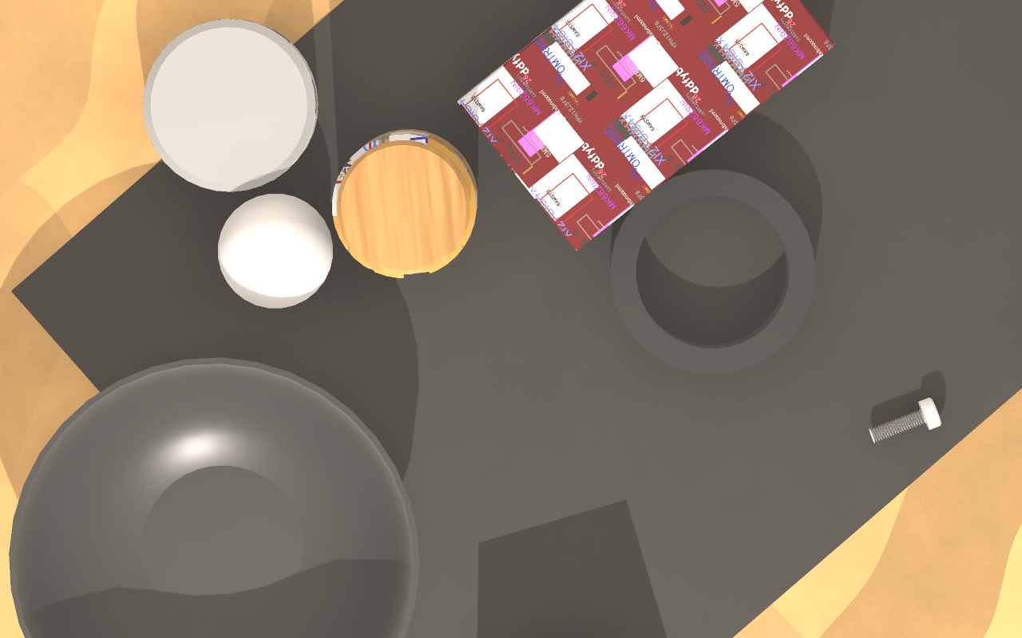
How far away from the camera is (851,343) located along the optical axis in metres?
2.287

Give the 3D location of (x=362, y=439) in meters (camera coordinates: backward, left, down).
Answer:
(-2.238, 0.073, 0.059)

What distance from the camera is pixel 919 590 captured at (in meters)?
2.295

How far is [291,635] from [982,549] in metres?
0.349

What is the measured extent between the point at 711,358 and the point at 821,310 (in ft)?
0.214

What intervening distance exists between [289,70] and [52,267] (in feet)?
0.523

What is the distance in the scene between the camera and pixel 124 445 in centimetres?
227.0

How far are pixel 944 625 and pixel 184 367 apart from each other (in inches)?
15.96

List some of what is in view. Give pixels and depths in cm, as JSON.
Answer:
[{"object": "can", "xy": [230, 104], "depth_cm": 224.4}, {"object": "ball", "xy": [275, 250], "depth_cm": 222.6}]

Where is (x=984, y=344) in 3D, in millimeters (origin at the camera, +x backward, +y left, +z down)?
(-2287, -237, 13)

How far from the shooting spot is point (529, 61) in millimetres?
2216

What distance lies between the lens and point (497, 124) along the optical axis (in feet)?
7.277

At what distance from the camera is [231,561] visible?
2.289 m

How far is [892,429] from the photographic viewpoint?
2.279 meters

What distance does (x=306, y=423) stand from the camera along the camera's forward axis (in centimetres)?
226.3
